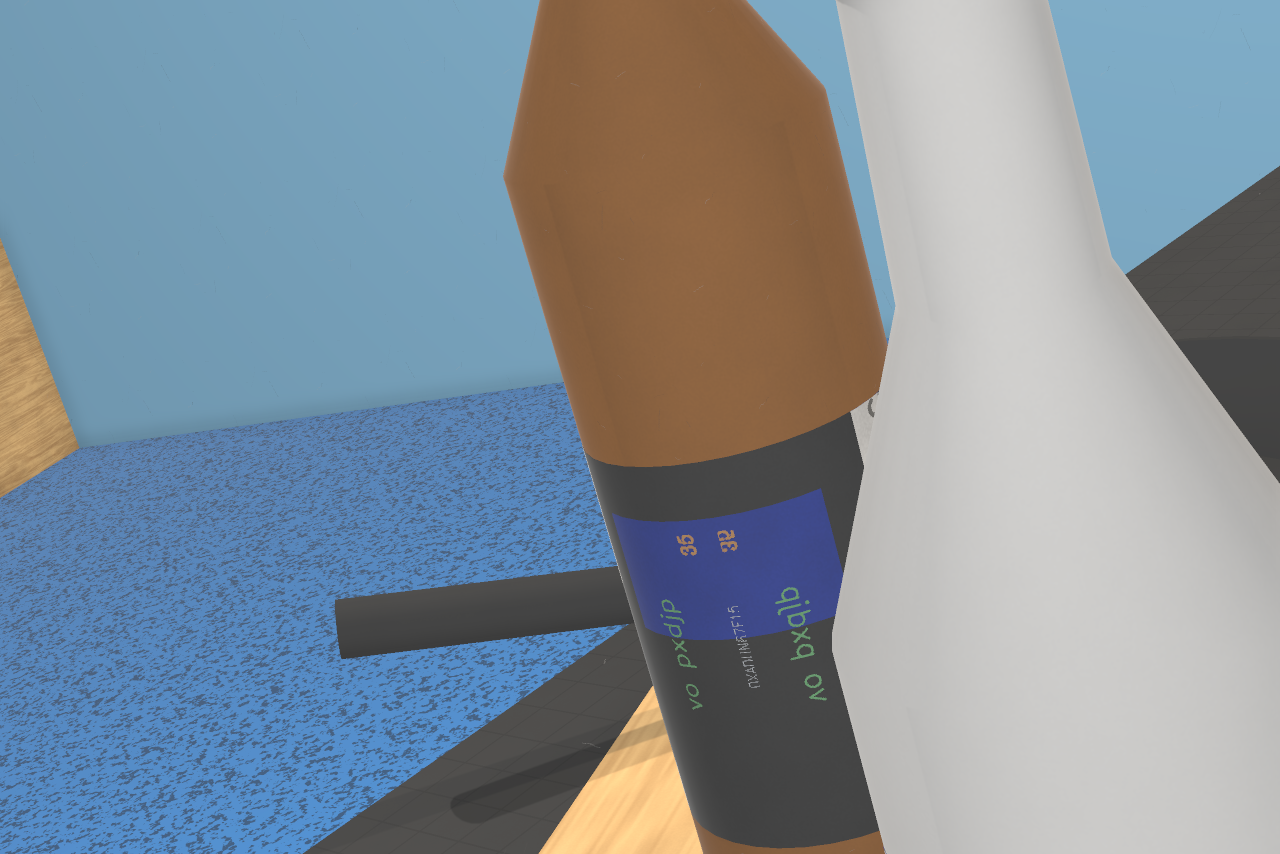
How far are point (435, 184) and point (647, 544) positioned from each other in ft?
10.02

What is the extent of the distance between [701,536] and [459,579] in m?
2.28

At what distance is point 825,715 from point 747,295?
0.383 feet

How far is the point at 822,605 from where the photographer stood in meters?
0.52

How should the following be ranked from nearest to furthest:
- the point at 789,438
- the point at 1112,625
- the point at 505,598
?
the point at 1112,625
the point at 789,438
the point at 505,598

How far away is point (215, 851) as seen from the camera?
218.0 centimetres

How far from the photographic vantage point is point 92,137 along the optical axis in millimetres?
3777

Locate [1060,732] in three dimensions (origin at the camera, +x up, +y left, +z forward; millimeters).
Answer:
(-42, -58, 275)

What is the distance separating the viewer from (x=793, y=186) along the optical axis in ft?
1.63

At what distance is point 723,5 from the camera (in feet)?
1.64

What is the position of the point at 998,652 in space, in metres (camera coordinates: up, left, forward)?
(-0.031, -0.050, 0.278)

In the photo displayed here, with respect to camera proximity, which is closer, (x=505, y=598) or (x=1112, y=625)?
(x=1112, y=625)

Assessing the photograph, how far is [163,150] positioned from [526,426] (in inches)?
36.72

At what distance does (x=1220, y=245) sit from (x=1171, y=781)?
876mm

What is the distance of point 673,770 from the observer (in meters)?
0.69

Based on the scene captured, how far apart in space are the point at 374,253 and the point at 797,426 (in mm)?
3182

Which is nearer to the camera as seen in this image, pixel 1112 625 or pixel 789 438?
pixel 1112 625

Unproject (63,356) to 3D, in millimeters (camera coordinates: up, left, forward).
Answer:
(142, 1161, 4017)

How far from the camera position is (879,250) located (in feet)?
10.66

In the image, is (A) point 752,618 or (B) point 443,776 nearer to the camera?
(A) point 752,618

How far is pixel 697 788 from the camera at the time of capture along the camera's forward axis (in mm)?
561

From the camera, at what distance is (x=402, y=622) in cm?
71.6

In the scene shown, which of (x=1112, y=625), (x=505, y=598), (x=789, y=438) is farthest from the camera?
(x=505, y=598)
